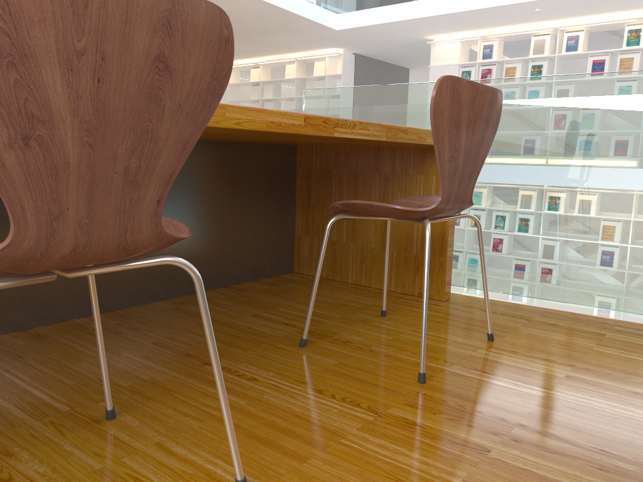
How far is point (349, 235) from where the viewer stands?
2259 millimetres

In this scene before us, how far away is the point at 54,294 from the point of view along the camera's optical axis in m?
1.63

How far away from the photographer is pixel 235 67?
1104 centimetres

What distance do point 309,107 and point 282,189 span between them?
39 centimetres

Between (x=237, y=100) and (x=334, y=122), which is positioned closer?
(x=334, y=122)

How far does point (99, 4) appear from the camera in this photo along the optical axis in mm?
575

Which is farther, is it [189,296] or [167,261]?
[189,296]

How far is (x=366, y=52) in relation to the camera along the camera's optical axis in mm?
9554

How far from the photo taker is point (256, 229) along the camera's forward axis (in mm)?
2252

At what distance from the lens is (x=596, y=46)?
29.3ft

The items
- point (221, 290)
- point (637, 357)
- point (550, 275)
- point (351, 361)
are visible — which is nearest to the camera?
point (351, 361)

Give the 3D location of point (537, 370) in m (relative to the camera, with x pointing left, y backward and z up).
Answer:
(-0.53, -1.37, -0.32)

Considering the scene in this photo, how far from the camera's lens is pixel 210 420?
3.49ft

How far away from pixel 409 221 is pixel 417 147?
0.64 metres

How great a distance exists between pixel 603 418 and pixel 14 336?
146 centimetres

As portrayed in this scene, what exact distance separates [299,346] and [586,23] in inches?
277

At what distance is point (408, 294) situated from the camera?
2113 mm

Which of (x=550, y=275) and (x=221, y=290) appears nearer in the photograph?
(x=550, y=275)

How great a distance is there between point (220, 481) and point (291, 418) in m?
0.24

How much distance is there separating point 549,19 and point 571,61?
249cm

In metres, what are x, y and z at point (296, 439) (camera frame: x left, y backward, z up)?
(0.05, -1.00, -0.36)

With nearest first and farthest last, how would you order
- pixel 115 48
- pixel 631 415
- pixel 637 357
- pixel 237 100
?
pixel 115 48 → pixel 631 415 → pixel 637 357 → pixel 237 100

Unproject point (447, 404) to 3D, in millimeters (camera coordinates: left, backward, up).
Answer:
(-264, -1166, -342)
